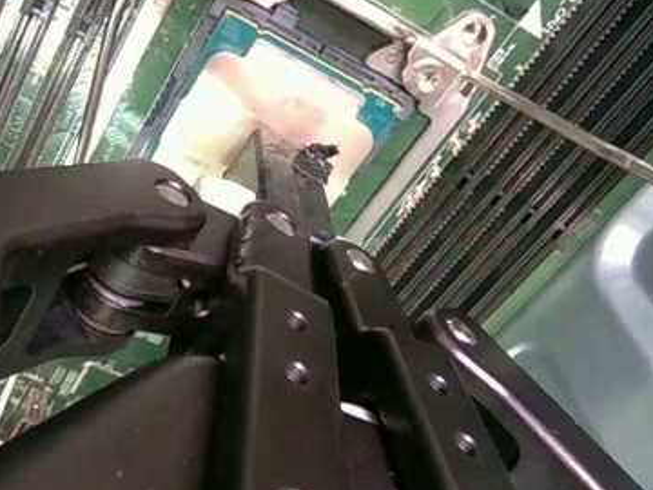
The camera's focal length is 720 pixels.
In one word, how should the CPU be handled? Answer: Gently
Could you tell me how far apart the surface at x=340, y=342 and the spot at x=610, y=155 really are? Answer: 5.3 cm
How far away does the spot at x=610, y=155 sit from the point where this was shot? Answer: 12.2 cm
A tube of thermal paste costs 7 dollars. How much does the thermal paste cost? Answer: The thermal paste costs 7 dollars.
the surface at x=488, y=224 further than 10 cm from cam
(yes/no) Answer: Yes
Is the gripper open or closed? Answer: Closed or nearly closed
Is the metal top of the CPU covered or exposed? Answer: The metal top of the CPU is mostly exposed.
